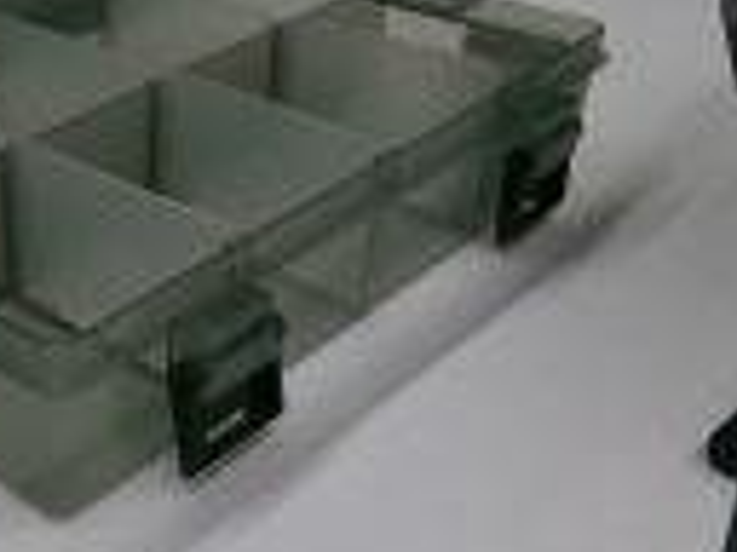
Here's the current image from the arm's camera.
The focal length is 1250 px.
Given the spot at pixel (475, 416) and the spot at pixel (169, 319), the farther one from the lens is the spot at pixel (475, 416).
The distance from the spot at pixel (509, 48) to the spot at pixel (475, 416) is 0.11 metres.
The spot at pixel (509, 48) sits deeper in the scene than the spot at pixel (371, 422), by 0.07 metres.
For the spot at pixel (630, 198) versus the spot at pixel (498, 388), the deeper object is the spot at pixel (630, 198).
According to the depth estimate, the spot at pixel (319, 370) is 0.28 metres from the camera.
